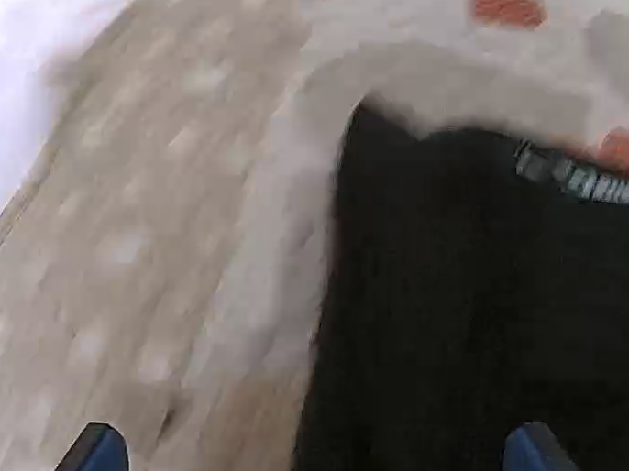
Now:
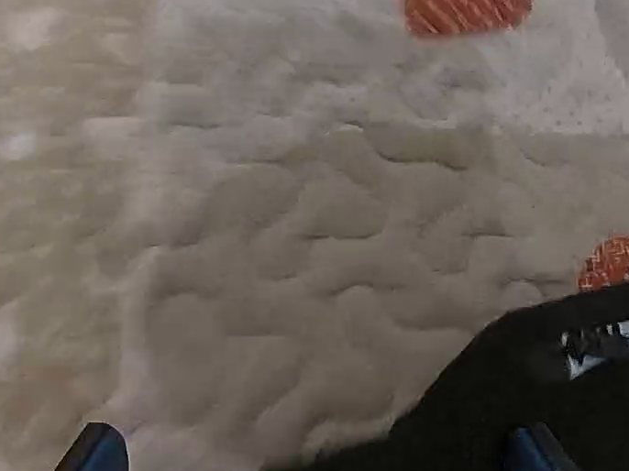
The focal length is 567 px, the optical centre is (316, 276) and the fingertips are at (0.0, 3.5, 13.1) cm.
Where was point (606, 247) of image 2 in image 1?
[559, 138]
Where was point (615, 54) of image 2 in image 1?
[592, 57]
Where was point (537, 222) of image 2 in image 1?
[520, 115]
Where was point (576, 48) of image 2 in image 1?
[566, 48]
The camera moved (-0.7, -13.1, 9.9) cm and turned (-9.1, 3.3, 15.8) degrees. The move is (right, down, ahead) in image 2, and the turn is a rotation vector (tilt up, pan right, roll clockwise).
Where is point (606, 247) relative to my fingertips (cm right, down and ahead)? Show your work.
Match in image 1: (559, 138)
Lens distortion: too large to triangulate
Estimated depth ≈ 15.4 cm
Right of the camera ≈ 8.7 cm
Down from the camera ≈ -0.9 cm
Offset = (right, down, depth) − fingertips = (8.7, -0.9, 15.4) − (0.0, 3.5, 13.1) = (8.7, -4.4, 2.3) cm
If I closed now, would that point be between the fingertips? no
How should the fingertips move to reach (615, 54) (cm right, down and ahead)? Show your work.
Match in image 1: (592, 57)
Lens distortion: too large to triangulate
Estimated depth ≈ 17.1 cm
Right of the camera ≈ 10.7 cm
Down from the camera ≈ -8.0 cm
Offset = (right, down, depth) − fingertips = (10.7, -8.0, 17.1) − (0.0, 3.5, 13.1) = (10.7, -11.5, 4.0) cm
If I closed now, would that point be between the fingertips? no
